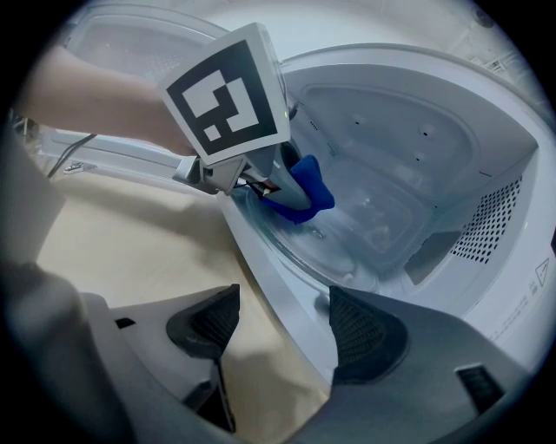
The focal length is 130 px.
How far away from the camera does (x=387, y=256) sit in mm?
235

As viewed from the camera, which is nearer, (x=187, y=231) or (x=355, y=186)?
(x=187, y=231)

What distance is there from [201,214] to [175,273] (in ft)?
0.325

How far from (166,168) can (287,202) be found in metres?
0.199

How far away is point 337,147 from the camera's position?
0.287 m

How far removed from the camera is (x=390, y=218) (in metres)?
0.244

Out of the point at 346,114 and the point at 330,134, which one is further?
the point at 330,134

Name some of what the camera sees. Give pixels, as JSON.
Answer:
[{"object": "plate", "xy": [343, 252]}, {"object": "cloth", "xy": [319, 191]}]

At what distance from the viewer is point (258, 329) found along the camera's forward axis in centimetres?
10.1

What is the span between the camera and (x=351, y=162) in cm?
30.0

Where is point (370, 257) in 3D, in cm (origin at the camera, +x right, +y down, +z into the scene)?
(20.8, 8.2, 26.2)

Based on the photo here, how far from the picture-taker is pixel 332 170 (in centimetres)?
33.7

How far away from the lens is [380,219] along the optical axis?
260mm

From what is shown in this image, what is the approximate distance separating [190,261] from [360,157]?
370 millimetres

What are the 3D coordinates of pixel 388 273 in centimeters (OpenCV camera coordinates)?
(20.7, 10.0, 19.8)

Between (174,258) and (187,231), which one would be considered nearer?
(174,258)

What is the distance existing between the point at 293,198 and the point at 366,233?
0.247 m

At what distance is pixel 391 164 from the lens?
20.1cm
